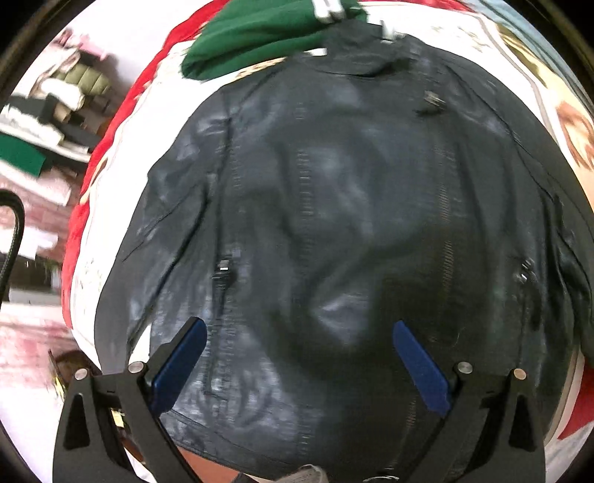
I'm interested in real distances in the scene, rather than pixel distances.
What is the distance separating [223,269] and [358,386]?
0.132 meters

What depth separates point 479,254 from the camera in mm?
120

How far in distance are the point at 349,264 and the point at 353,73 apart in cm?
18.0

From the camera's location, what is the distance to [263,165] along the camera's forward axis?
0.178 meters

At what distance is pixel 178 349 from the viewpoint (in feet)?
0.258

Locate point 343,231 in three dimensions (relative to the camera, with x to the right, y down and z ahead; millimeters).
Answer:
(32, -14, 151)

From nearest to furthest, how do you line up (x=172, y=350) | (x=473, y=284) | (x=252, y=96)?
(x=172, y=350) → (x=473, y=284) → (x=252, y=96)

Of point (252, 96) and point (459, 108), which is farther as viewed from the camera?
point (252, 96)

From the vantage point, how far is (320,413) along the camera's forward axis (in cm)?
13.1

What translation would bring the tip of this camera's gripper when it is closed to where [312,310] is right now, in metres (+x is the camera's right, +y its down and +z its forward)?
(0.011, 0.004, 0.018)

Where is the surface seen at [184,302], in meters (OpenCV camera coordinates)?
(-0.096, 0.043, 0.177)

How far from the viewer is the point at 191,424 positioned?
155 mm

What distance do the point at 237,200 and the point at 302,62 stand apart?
16.9 centimetres

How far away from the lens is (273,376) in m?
0.145

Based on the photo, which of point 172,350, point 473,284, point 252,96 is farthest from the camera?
point 252,96

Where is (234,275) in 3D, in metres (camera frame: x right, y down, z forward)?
(-0.047, 0.018, 0.169)

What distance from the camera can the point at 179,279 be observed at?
184mm

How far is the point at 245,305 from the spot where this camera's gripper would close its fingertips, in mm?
48

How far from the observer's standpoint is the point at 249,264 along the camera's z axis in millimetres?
167

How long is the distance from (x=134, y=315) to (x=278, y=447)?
7.69 inches

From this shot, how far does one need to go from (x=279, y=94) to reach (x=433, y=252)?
193mm

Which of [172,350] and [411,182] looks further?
[411,182]

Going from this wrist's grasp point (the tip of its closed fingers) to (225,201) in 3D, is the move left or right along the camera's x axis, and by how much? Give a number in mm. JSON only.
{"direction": "left", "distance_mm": 60}

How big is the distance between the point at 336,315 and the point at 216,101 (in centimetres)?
25.8

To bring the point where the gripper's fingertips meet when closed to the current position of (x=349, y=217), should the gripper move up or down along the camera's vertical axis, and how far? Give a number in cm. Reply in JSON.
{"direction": "up", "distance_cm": 5.8}

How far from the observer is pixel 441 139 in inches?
5.36
